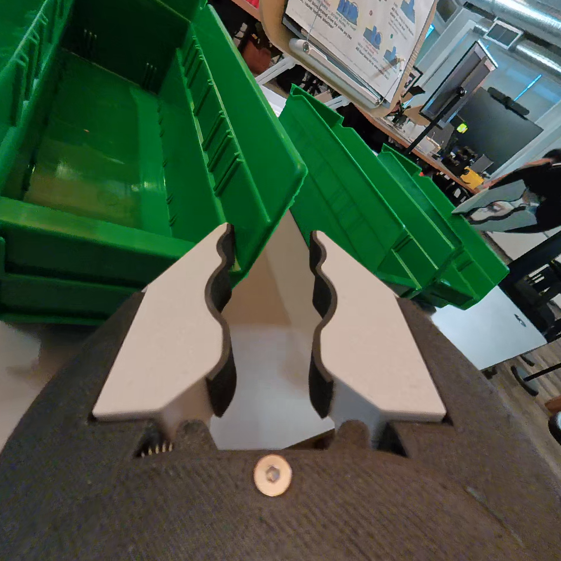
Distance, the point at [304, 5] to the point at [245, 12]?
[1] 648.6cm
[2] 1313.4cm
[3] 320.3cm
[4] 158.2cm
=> [4]
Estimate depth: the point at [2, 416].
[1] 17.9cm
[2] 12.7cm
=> [2]
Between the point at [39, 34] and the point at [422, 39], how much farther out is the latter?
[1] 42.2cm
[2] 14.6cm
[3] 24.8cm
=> [1]
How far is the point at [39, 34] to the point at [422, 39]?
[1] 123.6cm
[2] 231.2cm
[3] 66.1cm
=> [3]
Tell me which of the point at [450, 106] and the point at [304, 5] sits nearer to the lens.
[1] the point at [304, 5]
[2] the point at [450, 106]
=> [1]
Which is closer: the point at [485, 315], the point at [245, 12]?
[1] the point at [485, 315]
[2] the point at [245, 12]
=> [1]
